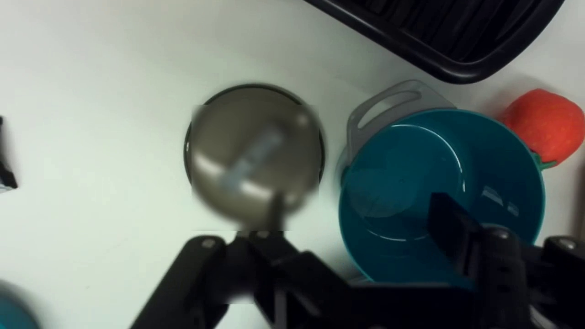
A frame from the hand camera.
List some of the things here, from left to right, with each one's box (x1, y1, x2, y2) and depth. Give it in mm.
- black object: [0, 117, 17, 193], 275 mm
- metal pot lid: [184, 85, 324, 227], 266 mm
- black object: [306, 0, 564, 84], 248 mm
- teal bowl: [339, 109, 545, 286], 240 mm
- red tomato: [500, 89, 585, 165], 213 mm

